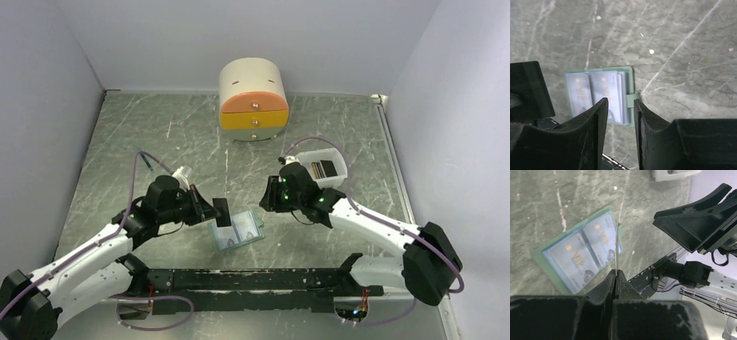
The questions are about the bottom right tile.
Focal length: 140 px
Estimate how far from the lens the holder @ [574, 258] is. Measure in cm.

Looks like 21.9 cm.

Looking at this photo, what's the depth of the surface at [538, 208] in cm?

About 17.7 cm.

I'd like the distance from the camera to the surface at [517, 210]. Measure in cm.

Approximately 16.2 cm.

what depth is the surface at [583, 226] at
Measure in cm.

22.4 cm.

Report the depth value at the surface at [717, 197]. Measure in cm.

About 21.9 cm from the camera.

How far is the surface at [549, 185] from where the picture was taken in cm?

18.1 cm.

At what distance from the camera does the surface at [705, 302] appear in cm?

The surface at [705, 302] sits about 73.3 cm away.

